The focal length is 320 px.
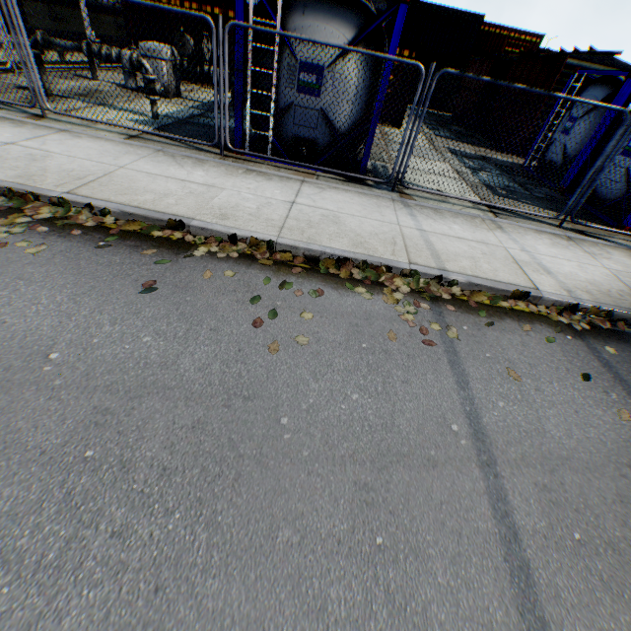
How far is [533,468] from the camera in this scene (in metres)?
2.51

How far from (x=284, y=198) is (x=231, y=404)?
4.06m

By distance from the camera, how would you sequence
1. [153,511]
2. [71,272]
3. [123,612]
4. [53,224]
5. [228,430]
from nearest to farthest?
1. [123,612]
2. [153,511]
3. [228,430]
4. [71,272]
5. [53,224]

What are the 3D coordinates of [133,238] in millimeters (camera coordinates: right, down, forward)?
(-2356, -1002, 4086)

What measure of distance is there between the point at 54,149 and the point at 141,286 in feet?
13.7

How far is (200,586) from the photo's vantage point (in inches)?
65.1

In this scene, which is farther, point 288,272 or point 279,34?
point 279,34

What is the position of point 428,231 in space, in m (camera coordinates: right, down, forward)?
(1.96, -1.46, 5.46)

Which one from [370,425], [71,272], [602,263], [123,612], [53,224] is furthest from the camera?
[602,263]

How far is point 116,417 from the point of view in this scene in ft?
7.41

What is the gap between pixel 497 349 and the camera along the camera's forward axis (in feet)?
11.8

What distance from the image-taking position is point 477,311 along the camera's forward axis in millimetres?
4148

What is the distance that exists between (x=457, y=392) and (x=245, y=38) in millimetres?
7219

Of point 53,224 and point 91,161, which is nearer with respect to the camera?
point 53,224

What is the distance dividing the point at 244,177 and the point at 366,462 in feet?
17.8

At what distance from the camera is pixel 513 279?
181 inches

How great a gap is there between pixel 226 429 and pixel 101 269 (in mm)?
2469

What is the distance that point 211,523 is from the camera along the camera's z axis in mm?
1871

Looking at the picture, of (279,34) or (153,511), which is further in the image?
(279,34)

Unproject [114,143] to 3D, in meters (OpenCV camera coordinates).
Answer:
(-3.94, -3.38, 6.20)

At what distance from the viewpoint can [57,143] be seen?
567 cm

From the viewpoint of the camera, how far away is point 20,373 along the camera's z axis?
2391 mm

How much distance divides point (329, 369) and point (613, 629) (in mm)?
2337
